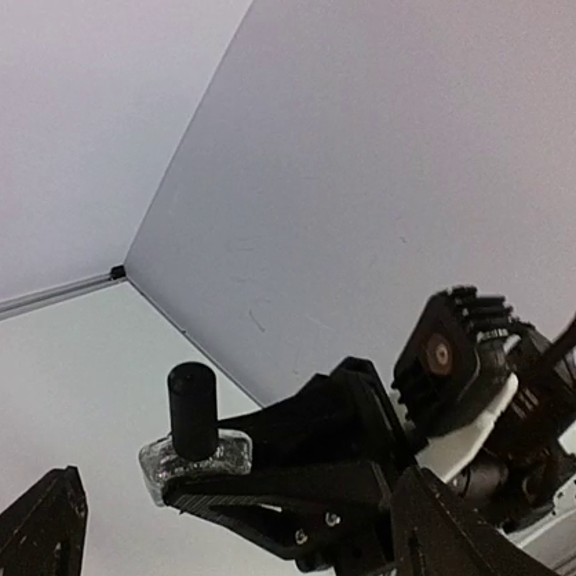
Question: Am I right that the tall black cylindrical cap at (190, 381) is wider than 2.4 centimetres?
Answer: No

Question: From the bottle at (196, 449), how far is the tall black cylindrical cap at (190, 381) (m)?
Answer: My estimate is 0.029 metres.

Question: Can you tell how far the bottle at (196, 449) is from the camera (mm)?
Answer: The bottle at (196, 449) sits about 144 millimetres away.

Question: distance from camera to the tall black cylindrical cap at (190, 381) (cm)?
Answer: Approximately 13.4 centimetres.

